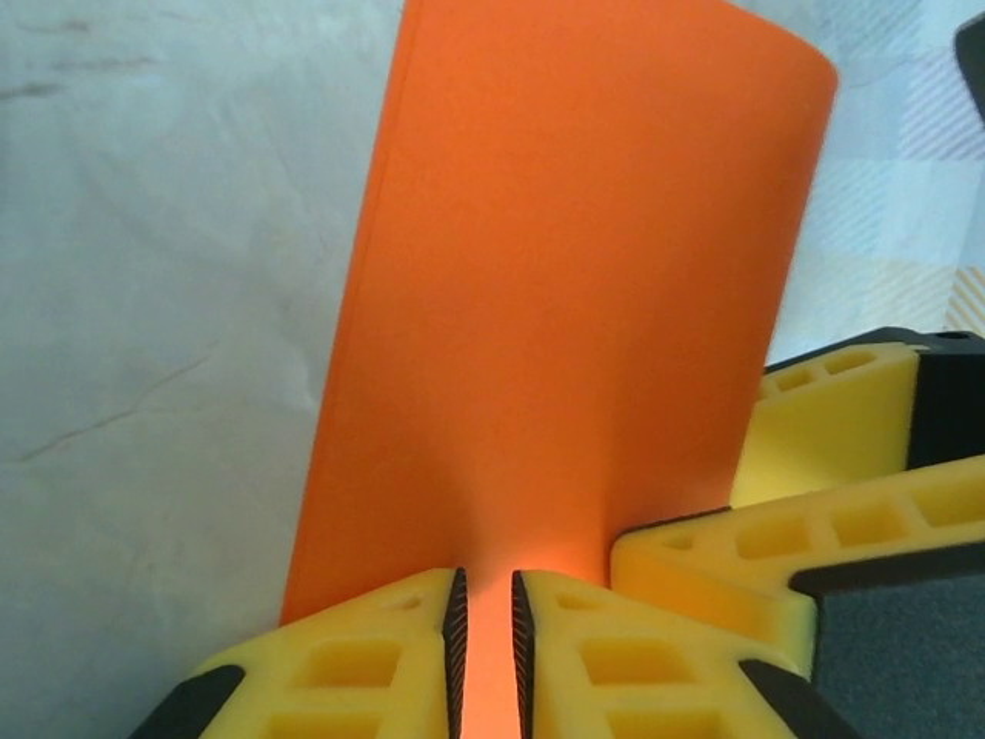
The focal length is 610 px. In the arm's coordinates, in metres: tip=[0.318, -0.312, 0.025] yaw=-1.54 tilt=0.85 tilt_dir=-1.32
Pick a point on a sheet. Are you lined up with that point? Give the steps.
Sheet: pixel (570, 293)
Going straight down, the gripper lands at: (475, 592)
Gap right in the image ≈ 0.017 m
Gap up in the image ≈ 0.045 m
Image right, in the arm's axes = (cos(yaw), sin(yaw)) = (cos(-1.54), sin(-1.54)) = (0.031, -1.000)
Image up, in the arm's axes = (-sin(yaw), cos(yaw)) = (1.000, 0.031)
Move = gap right × image right + gap up × image up = 0.017 × (0.031, -1.000) + 0.045 × (1.000, 0.031) = (0.046, -0.016) m
Target = tip + move = (0.318, -0.312) + (0.046, -0.016) = (0.364, -0.328) m
Length of the move = √(0.046² + (-0.016)²) = 0.049 m
Lined up (within 0.02 m)? 0.049 ≥ 0.02, so no
